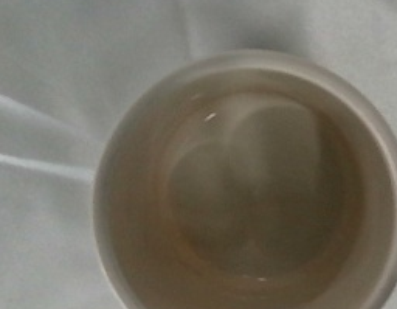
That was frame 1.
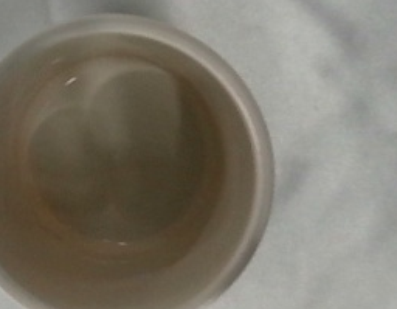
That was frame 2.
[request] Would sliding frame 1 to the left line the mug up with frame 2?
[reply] yes
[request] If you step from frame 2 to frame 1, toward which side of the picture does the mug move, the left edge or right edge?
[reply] right edge
